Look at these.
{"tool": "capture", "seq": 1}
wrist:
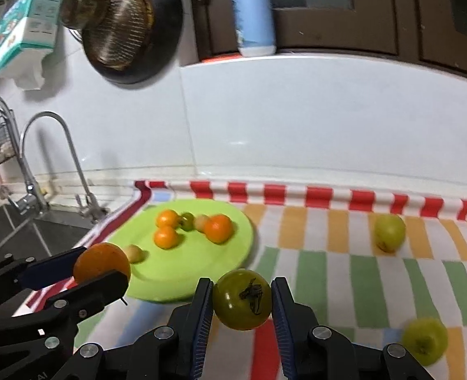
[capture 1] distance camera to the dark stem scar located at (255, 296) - 10 cm
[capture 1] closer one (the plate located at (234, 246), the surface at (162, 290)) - The surface at (162, 290)
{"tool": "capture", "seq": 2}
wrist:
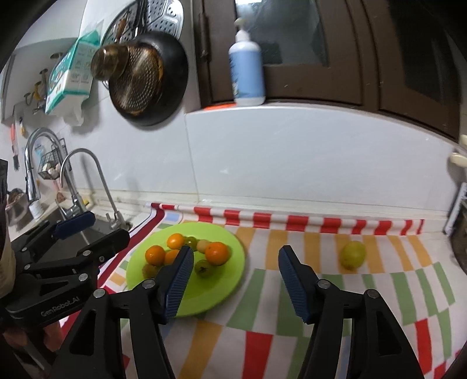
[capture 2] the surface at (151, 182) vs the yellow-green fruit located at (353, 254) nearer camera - The yellow-green fruit located at (353, 254)
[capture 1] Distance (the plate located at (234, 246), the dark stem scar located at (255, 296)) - 24 cm
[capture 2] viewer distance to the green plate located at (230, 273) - 27 cm
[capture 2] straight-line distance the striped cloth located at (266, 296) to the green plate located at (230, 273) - 7 cm
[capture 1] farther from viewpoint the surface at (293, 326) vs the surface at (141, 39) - The surface at (141, 39)
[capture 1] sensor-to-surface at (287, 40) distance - 38 cm
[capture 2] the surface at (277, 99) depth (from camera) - 33 cm
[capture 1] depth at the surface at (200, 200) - 44 cm
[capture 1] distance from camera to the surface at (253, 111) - 40 cm
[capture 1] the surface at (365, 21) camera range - 32 cm
